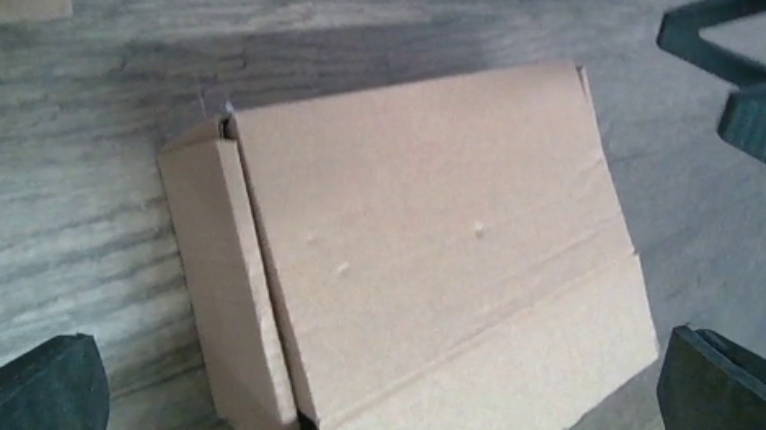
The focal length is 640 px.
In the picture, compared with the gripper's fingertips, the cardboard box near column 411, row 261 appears higher.
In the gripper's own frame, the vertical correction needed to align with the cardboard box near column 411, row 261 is 5.0cm down.
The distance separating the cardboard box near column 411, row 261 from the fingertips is 11.0cm.
